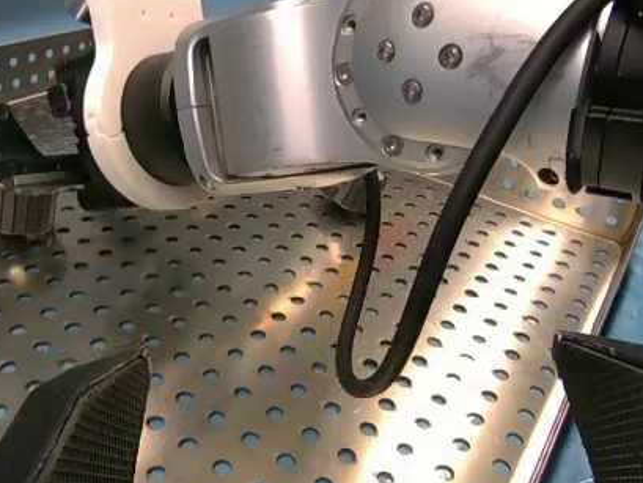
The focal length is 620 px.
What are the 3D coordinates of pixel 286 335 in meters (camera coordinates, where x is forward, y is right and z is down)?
(0.272, -0.015, 0.042)

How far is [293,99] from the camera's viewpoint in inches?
6.75

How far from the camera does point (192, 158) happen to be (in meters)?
0.19

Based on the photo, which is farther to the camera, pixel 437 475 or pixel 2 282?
pixel 2 282

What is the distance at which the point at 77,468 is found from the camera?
0.07m

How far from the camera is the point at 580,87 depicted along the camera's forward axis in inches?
5.35

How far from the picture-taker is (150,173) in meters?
0.22

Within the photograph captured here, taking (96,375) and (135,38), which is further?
(135,38)

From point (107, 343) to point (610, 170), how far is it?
0.20 meters

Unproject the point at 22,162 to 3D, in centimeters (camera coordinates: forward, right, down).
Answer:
(23.1, -11.3, -3.0)

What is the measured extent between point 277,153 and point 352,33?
0.124 ft

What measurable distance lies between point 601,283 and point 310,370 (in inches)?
6.89

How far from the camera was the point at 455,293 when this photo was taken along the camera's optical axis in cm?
31.9

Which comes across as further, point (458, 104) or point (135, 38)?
point (135, 38)

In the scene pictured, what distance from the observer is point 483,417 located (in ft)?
0.81

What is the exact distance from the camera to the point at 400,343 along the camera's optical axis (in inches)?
5.57

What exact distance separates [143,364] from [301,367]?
164 mm

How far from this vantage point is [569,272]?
345mm

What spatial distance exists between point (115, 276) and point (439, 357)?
155 millimetres

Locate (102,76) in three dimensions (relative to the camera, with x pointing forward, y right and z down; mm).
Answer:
(204, -72, -55)

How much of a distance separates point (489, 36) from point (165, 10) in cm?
12.5

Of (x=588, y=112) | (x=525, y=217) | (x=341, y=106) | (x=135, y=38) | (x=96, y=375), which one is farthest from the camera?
(x=525, y=217)

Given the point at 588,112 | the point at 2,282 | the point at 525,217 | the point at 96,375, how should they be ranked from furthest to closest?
the point at 525,217, the point at 2,282, the point at 588,112, the point at 96,375
